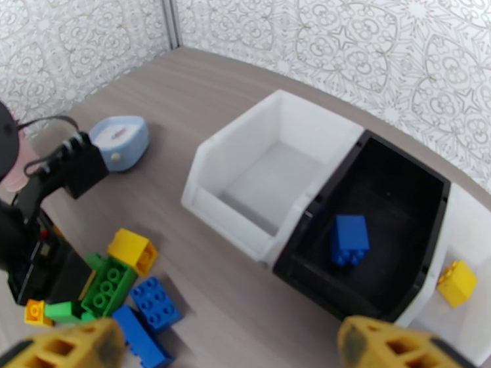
State the distance between the gripper fingertips and the blue brick located at 155,357. Answer in mm.

approximately 151mm

Would you say the yellow lego located at 129,248 is left or right of the gripper?

left

The black plastic bin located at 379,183 closer than 620mm to the fingertips? Reply YES or NO.

YES

What is the distance that the fingertips are from the blue lego located at 350,241 in mm?

approximately 188mm

Along the approach direction, how far must the gripper still advance to reach the yellow lego located at 129,248 in mm?

approximately 151mm

